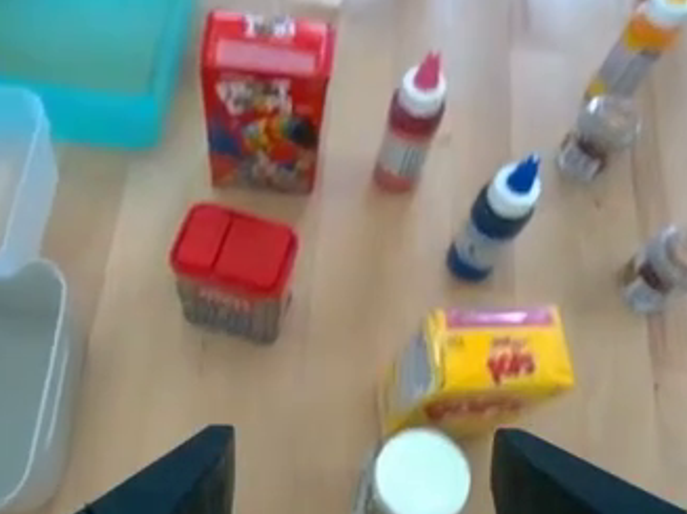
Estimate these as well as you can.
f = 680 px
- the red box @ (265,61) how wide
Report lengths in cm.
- approximately 7.0 centimeters
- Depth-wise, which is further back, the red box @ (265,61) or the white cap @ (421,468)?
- the red box
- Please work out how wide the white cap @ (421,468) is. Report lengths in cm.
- approximately 4.5 centimeters
